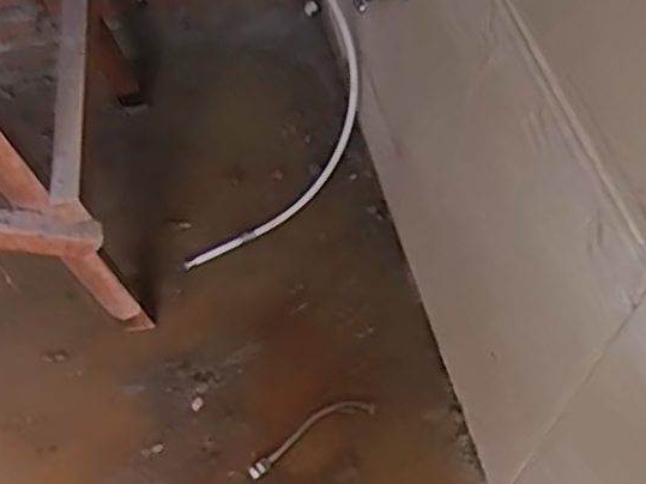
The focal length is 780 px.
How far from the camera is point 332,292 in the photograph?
147.0 cm

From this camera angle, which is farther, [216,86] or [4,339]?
[216,86]

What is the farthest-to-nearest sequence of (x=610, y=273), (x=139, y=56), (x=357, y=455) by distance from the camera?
1. (x=139, y=56)
2. (x=357, y=455)
3. (x=610, y=273)

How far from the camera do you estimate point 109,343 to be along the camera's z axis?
55.63 inches

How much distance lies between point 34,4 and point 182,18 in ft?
1.011

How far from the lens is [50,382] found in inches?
54.20

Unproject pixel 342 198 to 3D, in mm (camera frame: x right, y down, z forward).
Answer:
(38, -89, 1562)

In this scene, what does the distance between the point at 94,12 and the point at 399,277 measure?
0.715 m

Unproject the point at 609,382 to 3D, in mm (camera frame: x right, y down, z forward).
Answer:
(259, 127, 708)

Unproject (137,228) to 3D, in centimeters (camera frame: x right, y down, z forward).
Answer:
(-35.7, -2.7, 149.6)

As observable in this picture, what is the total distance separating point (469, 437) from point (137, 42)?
106.0 centimetres

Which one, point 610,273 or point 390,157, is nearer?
point 610,273

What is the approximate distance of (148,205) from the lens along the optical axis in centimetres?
152.1

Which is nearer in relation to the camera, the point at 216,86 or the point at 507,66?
the point at 507,66

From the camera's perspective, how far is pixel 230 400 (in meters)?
1.367

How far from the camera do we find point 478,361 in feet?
3.651

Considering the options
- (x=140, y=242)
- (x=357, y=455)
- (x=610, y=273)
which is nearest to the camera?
(x=610, y=273)

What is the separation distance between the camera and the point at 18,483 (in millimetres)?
1290

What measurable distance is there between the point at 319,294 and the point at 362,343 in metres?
0.131

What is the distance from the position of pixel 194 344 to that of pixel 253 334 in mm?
108

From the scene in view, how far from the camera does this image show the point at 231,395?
137.3 cm

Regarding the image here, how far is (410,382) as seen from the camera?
1365 millimetres

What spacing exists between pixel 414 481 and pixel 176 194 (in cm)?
70.6
